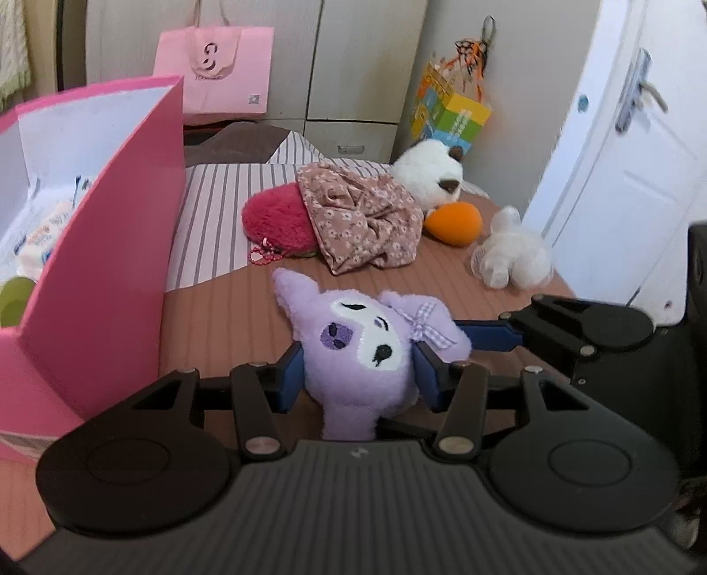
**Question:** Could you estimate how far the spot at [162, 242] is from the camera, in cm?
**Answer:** 19.2 centimetres.

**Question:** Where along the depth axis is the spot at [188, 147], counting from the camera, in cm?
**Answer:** It's about 42.9 centimetres away.

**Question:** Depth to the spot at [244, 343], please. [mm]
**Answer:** About 179 millimetres.

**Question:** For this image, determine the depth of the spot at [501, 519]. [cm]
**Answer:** About 3.9 centimetres.

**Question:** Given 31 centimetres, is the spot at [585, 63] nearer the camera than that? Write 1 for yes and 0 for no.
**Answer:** 0

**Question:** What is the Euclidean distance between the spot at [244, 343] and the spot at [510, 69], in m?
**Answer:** About 0.787 metres, straight-line.

